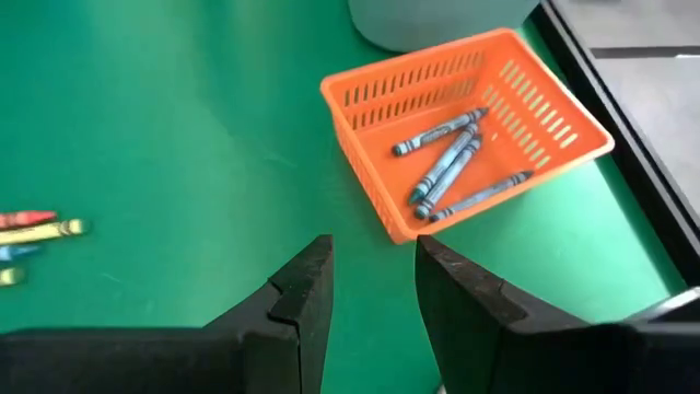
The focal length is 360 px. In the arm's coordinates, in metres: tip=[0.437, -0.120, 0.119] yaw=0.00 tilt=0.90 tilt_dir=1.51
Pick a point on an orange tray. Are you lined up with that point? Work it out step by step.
Orange tray: at (372, 89)
Where the gripper would land if it went straight down: (351, 326)
Offset right in the image ≈ 0.009 m
Offset up in the image ≈ 0.139 m
Image right, in the arm's axes = (cos(yaw), sin(yaw)) = (cos(0.00), sin(0.00)) = (1.000, 0.000)
Image up, in the arm's axes = (-sin(yaw), cos(yaw)) = (0.000, 1.000)
Move = offset right × image right + offset up × image up = 0.009 × (1.000, 0.000) + 0.139 × (0.000, 1.000) = (0.009, 0.139) m
Goal = tip + move = (0.437, -0.120) + (0.009, 0.139) = (0.446, 0.019) m
Length of the move = √(0.009² + 0.139²) = 0.139 m
Lined up (within 0.02 m)? 0.139 ≥ 0.02, so no
